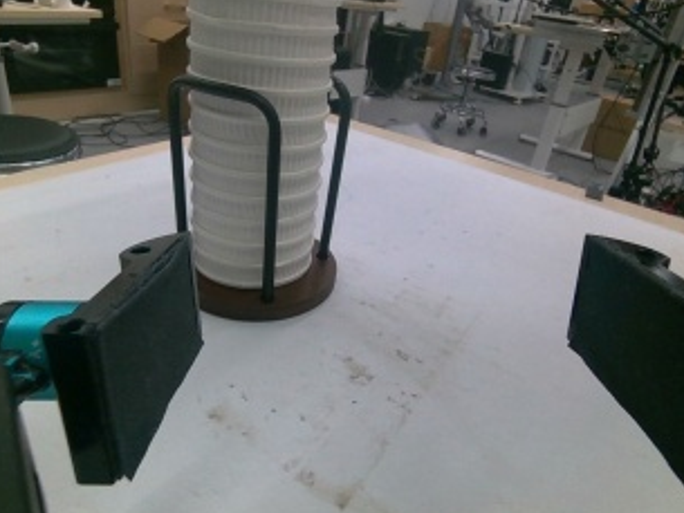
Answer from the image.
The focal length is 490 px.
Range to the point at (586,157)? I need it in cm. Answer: 318.0 cm
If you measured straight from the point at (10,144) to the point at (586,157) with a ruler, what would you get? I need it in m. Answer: 3.187 m
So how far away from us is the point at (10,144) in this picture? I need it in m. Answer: 1.019 m
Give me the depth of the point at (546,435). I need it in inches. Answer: 9.3 in
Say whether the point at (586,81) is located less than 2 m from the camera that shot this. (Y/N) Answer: N
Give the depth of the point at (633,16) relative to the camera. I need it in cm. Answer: 140.3 cm
